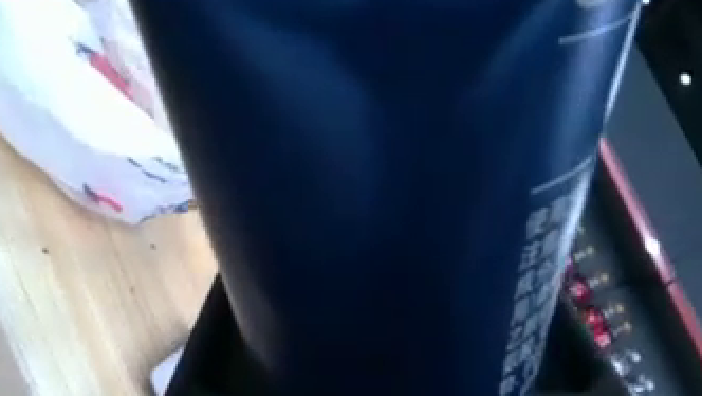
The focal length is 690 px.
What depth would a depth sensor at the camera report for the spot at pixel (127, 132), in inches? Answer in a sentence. I'd say 13 in.
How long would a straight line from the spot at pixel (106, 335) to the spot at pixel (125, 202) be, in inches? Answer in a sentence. That's roughly 3 in.
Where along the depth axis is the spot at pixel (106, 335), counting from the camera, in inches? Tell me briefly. Somewhere near 13 in.
